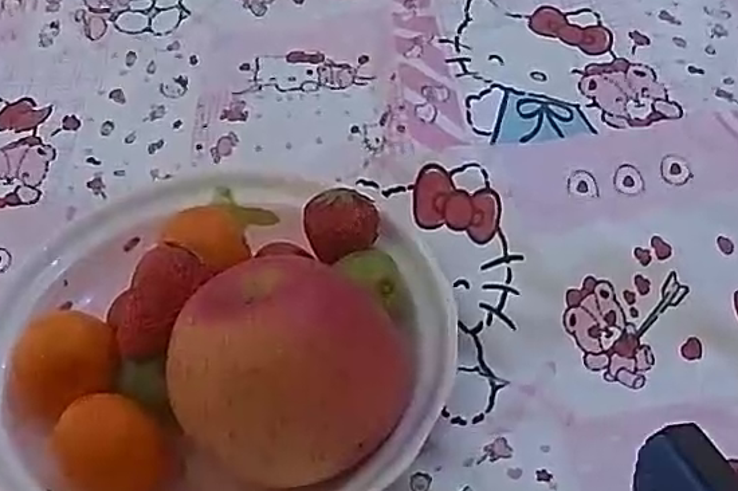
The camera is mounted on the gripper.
<question>How wide does the large red-yellow apple measure in cm?</question>
<answer>The large red-yellow apple is approximately 8.2 cm in width.</answer>
<question>What depth does the camera see the large red-yellow apple at in cm?</question>
<answer>From the viewpoint of this photo, the large red-yellow apple is 25.5 cm away.</answer>
